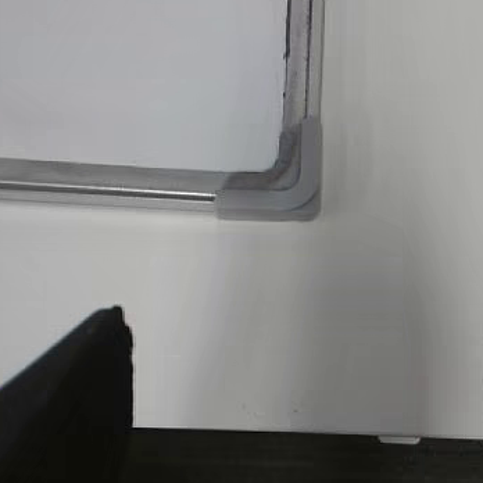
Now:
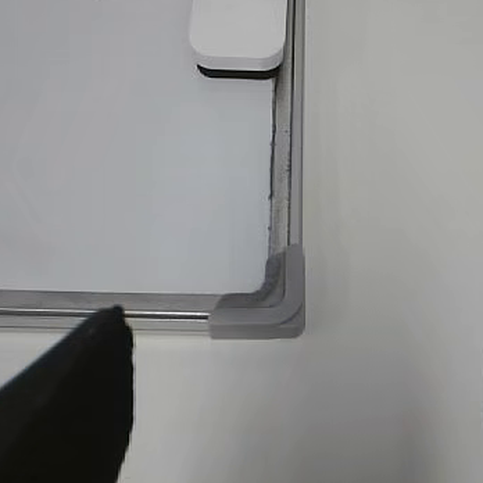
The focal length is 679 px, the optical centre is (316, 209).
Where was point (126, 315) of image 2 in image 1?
[123, 192]
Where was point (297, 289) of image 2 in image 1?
[314, 170]
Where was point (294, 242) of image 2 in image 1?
[312, 113]
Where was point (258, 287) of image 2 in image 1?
[270, 165]
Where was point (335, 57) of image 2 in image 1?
out of view
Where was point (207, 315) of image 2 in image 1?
[213, 197]
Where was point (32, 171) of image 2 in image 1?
[9, 12]
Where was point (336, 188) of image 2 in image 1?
[362, 45]
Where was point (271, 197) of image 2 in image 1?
[287, 56]
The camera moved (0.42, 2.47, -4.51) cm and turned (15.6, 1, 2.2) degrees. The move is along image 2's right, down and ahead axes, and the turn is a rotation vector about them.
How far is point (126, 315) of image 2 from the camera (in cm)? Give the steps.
In image 1: (123, 192)
Lens distortion: small
Corrected for the turn = (123, 192) rotated by (-15.6, -1, -2.2) degrees = (107, 389)
Parallax in y = 389 − 315 = 74 px
Pixels from centre = 389 − 209 = 180 px
Depth = (focal length × move down − pixels from centre × move ahead) / parallax = (679 × 2.47 − 180 × (-4.51)) / 74 = (1677.13 − (-811.8)) / 74 = 2488.93 / 74 = 33.6 cm
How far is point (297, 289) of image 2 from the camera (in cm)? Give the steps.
In image 1: (314, 170)
Lens distortion: small
Corrected for the turn = (314, 170) rotated by (-15.6, -1, -2.2) degrees = (304, 358)
Parallax in y = 358 − 289 = 69 px
Pixels from centre = 358 − 209 = 149 px
Depth = (focal length × move down − pixels from centre × move ahead) / parallax = (679 × 2.47 − 149 × (-4.51)) / 69 = (1677.13 − (-671.99)) / 69 = 2349.12 / 69 = 34.0 cm
